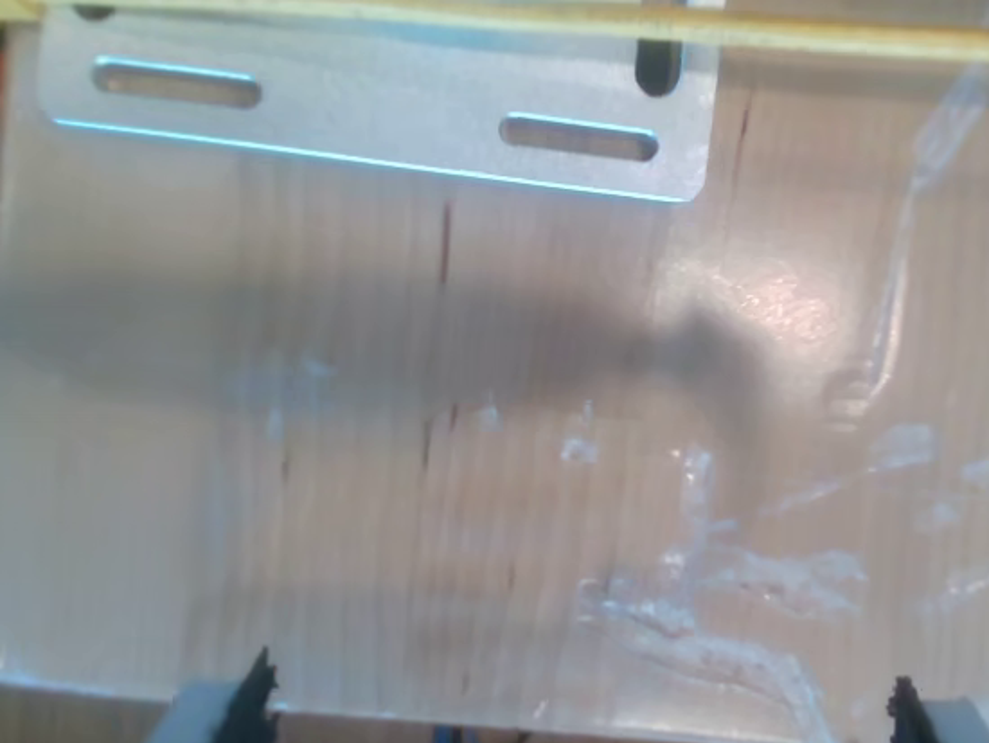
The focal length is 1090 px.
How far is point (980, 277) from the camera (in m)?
0.227
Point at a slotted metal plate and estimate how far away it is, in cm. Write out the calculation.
Position in the image: (380, 108)
Opposite edges: (37, 58), (710, 126)
Span in the image = sqrt((710 - 37)^2 + (126 - 58)^2) = 676 px
Real span ≈ 12.5 cm
Depth = focal length * real span / span in the image = 1090 * 12.5 / 676 = 20.2 cm
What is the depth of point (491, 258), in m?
0.215
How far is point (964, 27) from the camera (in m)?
0.221
